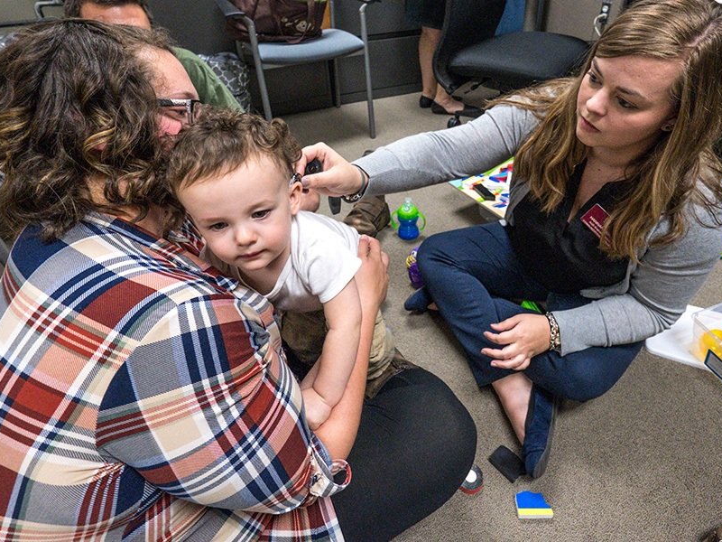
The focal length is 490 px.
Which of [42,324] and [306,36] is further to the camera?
[306,36]

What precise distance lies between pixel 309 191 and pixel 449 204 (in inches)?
48.7

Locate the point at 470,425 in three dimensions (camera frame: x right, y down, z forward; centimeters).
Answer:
(22, 31, 98)

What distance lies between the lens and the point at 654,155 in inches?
38.3

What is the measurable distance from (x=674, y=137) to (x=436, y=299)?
751mm

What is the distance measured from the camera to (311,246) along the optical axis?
94 cm

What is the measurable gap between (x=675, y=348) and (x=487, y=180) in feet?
3.21

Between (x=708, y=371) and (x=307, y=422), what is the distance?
1314mm

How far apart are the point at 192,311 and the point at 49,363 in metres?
0.16

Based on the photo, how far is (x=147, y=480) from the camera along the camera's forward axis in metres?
0.58

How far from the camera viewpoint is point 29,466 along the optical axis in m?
0.54

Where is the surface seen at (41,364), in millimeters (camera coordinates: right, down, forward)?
(-342, 100, 536)

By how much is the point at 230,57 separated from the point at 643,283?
2.42 metres

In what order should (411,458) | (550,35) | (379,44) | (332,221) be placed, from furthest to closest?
(379,44)
(550,35)
(332,221)
(411,458)

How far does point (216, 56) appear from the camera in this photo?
8.79ft

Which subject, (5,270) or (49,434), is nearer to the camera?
(49,434)

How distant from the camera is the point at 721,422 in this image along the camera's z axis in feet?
4.31

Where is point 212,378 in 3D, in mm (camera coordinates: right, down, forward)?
(-167, 122, 557)

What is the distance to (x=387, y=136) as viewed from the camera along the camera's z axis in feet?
9.45

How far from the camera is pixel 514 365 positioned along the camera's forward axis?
1178 mm

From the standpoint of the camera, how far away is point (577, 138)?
108 cm

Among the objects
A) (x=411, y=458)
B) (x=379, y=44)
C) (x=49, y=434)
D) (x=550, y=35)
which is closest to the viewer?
(x=49, y=434)

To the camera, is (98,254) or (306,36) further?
(306,36)
